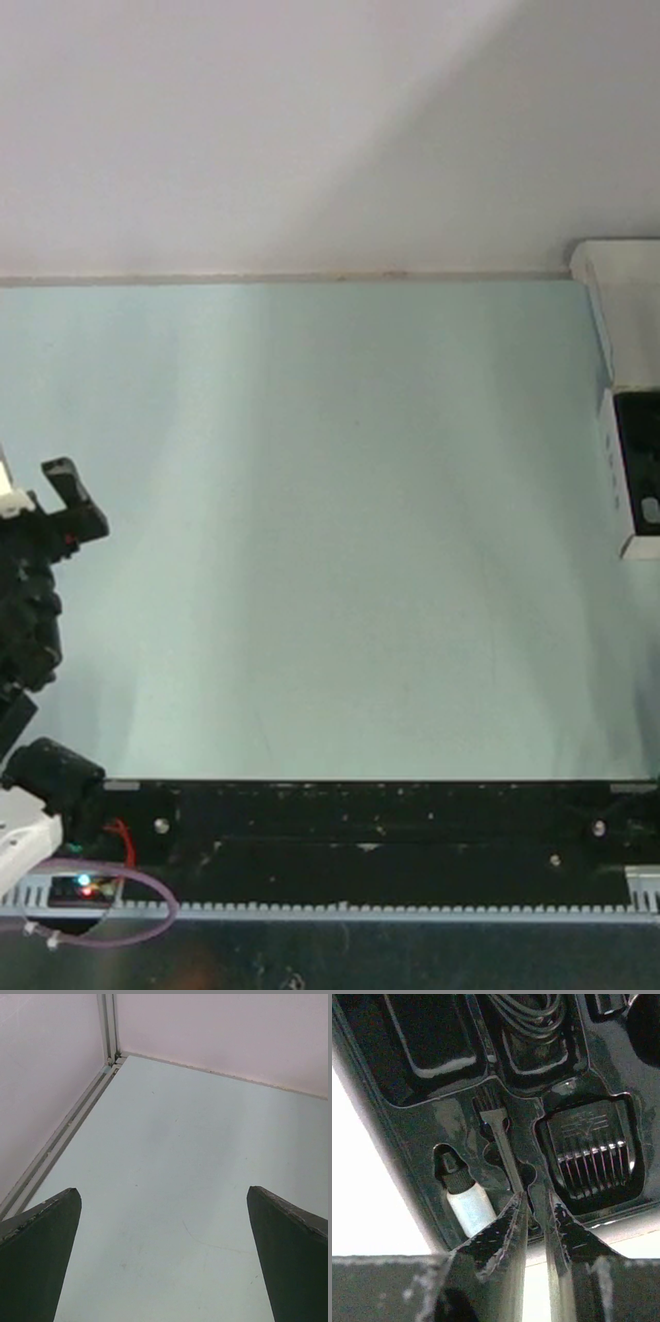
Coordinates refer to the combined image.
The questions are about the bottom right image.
* **the black cap near (457, 1179) observed depth:** 180 millimetres.
* **3D distance between the spot at (632, 1188) and the black cap near (457, 1179):** 97 millimetres.
* **Distance (the squarish comb attachment near (592, 1156), the spot at (365, 1240)):** 184 millimetres.
* **the spot at (492, 1076) depth value:** 160 millimetres.
* **distance camera to the squarish comb attachment near (592, 1156):** 178 millimetres.
